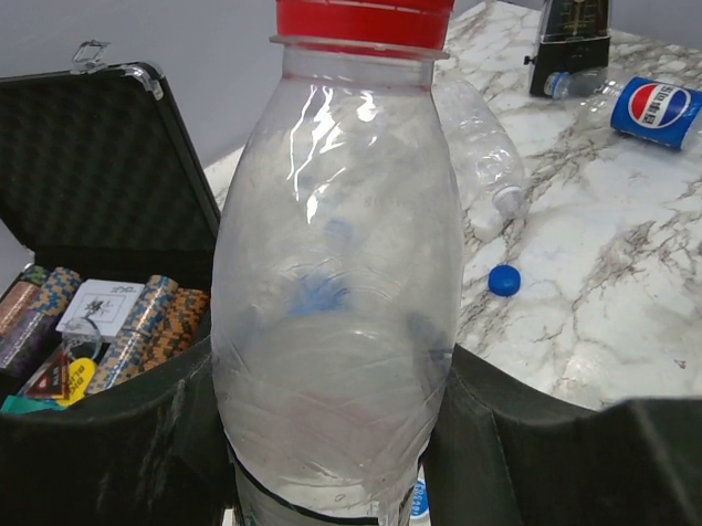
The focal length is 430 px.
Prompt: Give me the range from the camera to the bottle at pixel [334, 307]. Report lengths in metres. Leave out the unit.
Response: 0.076

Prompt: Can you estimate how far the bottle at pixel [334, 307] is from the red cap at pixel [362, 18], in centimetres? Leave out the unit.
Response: 4.7

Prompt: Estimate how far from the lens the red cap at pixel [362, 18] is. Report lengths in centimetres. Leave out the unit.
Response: 6.7

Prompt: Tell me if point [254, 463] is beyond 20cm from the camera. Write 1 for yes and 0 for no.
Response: 0

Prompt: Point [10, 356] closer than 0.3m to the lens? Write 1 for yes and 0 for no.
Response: 0

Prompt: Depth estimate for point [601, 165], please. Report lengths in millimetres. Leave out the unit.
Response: 485

